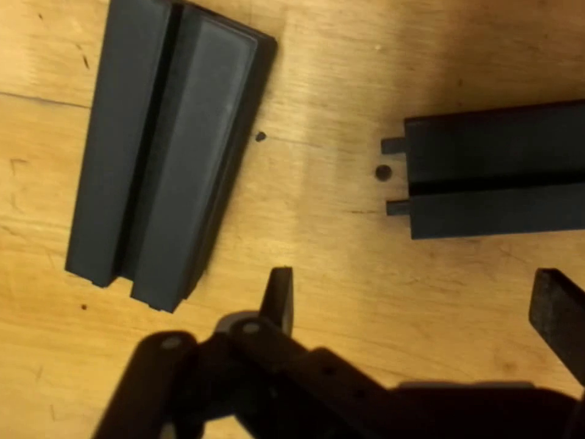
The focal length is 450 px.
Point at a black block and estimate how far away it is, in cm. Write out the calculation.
Position in the image: (559, 146)
Edge pixels: (548, 104), (557, 231)
Size in pixels = sqrt((557 - 548)^2 + (231 - 104)^2) = 127 px
Actual size: about 6.4 cm
Depth = focal length * actual size / size in pixels = 450 * 6.4 / 127 = 22.7 cm
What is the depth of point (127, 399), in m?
0.09
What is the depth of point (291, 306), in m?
0.14
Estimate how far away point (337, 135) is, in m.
0.24
